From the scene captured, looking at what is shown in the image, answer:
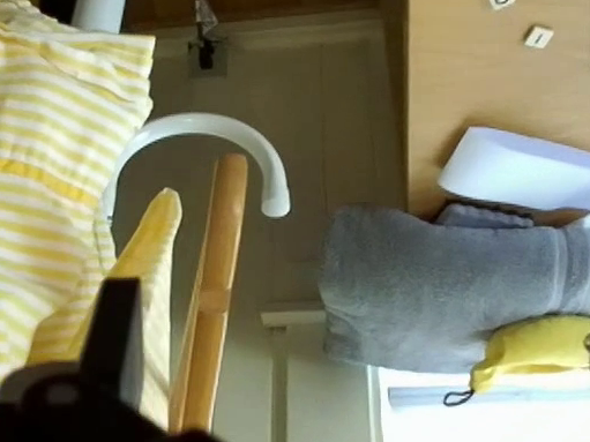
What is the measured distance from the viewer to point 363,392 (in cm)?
116.9

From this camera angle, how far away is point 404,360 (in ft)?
3.538

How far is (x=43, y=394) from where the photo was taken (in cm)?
11.2

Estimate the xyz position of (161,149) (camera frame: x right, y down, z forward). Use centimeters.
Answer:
(-24.8, -13.2, 154.2)

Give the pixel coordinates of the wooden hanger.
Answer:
[209, 290]

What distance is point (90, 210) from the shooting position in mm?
368

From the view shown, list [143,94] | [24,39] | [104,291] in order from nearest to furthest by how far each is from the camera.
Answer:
[104,291]
[24,39]
[143,94]

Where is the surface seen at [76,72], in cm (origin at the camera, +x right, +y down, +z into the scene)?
(-9.6, -6.5, 36.3)

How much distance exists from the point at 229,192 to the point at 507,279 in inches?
26.73

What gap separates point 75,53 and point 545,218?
0.706 meters

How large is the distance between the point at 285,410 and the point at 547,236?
1.457ft

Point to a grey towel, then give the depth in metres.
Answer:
[440, 278], 0.932 metres

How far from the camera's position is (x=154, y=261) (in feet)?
1.290

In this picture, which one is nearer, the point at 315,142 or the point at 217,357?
the point at 217,357

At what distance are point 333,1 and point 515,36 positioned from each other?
2.991 ft

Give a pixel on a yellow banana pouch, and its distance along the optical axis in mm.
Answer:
(532, 346), 945 mm

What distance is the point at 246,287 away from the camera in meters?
1.307

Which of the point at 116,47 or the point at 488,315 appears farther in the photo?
the point at 488,315

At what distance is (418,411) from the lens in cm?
115.4

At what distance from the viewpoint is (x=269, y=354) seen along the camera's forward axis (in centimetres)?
122.8
